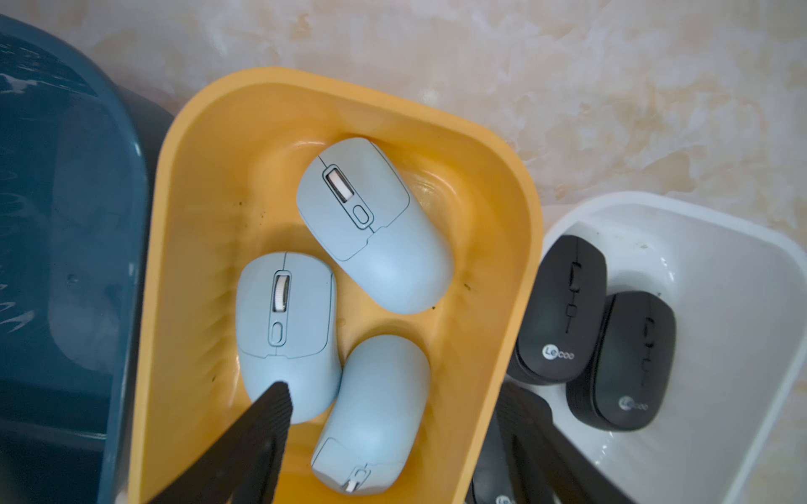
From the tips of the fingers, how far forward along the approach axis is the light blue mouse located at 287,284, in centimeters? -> 7.0
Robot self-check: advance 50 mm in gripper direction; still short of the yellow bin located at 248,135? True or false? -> True
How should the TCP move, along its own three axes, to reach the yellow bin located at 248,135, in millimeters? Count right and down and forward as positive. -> (-77, -70, 91)
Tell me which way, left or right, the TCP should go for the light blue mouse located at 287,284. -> left
